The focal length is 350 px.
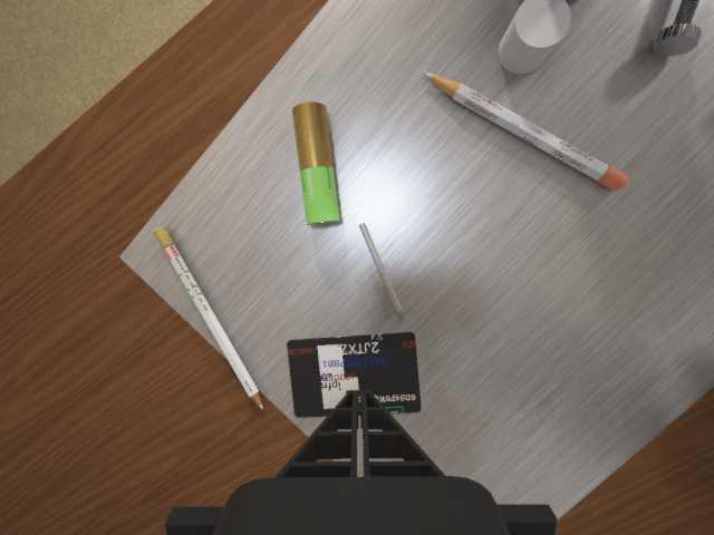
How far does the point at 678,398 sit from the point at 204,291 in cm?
31.0

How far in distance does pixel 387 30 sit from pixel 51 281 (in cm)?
28.7

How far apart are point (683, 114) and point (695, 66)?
2.7 cm

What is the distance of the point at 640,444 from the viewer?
222mm

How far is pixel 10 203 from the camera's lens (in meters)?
0.25

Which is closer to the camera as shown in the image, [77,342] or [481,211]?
[481,211]

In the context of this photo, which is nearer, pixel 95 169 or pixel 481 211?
pixel 481 211

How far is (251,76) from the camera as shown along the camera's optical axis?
228 millimetres

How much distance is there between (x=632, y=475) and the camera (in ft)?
0.73

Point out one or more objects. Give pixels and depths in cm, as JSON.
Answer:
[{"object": "bolt", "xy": [679, 32], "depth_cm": 18.7}, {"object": "cap", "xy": [533, 33], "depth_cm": 18.3}, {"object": "pencil", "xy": [208, 313], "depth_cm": 23.6}, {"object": "card", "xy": [354, 369], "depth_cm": 23.5}, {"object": "battery", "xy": [316, 163], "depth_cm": 20.8}]

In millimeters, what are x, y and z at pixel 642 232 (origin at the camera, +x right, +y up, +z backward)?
(171, 21, -212)

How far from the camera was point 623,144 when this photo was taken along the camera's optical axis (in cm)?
21.0

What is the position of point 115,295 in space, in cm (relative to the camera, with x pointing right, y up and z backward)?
(-17.0, -2.0, -25.0)

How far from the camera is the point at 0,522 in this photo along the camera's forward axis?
0.27 metres

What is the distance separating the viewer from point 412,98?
0.720 ft

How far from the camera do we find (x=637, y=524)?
0.23m

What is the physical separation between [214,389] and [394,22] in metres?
0.27

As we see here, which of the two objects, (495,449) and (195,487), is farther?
(195,487)
